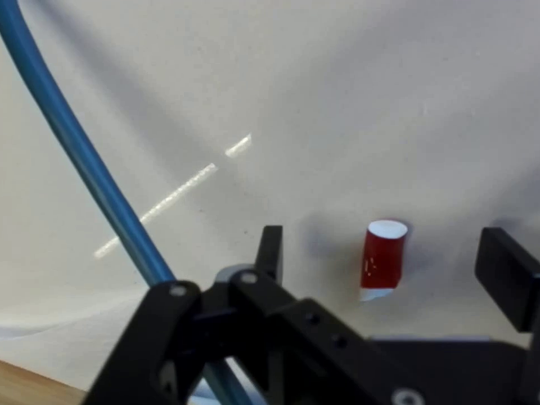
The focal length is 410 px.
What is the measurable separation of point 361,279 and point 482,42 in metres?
0.107

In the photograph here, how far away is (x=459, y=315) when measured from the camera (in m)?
0.190

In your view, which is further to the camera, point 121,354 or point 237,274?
point 237,274

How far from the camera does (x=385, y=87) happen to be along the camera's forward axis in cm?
15.0

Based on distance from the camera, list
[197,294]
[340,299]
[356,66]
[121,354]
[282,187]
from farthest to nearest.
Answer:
[340,299], [282,187], [356,66], [197,294], [121,354]

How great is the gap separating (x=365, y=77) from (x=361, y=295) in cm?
10.0

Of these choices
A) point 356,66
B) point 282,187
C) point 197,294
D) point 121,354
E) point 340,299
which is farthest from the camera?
point 340,299

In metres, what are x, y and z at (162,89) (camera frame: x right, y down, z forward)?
(-0.041, -0.043, 0.163)

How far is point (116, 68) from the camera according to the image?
162 mm

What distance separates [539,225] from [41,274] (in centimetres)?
23.1

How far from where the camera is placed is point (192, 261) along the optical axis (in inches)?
7.76

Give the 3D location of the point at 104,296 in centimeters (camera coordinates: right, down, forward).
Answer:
(-8.2, 4.7, 21.4)

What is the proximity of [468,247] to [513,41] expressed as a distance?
84 mm

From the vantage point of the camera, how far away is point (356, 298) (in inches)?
7.62

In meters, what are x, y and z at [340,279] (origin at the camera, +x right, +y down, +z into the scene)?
(0.033, 0.036, 0.190)

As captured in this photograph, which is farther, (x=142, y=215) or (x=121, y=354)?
(x=142, y=215)

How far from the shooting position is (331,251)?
18.4cm

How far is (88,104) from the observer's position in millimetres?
170

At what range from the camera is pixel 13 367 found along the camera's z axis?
24.5 cm

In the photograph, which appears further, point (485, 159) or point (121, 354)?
point (485, 159)

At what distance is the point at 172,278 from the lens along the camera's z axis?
0.138 metres

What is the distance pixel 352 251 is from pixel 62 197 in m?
0.131

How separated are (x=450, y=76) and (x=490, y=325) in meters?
0.121
